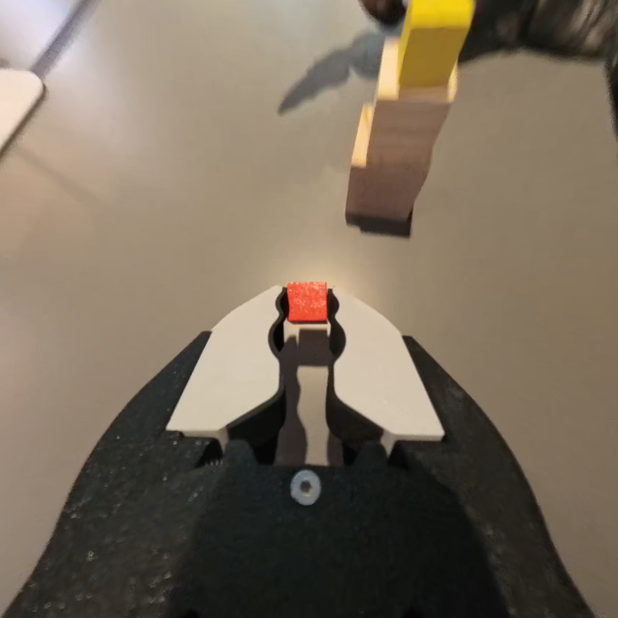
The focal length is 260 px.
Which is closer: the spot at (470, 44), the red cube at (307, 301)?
Looks like the red cube at (307, 301).
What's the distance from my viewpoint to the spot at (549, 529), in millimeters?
148 millimeters from the camera.
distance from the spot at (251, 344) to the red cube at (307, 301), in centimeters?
~5.0 centimeters
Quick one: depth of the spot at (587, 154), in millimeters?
The depth is 223 millimeters.
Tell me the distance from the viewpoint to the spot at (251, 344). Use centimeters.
Its depth is about 8.9 centimeters.
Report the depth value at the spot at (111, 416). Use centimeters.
Roughly 17.9 centimeters.
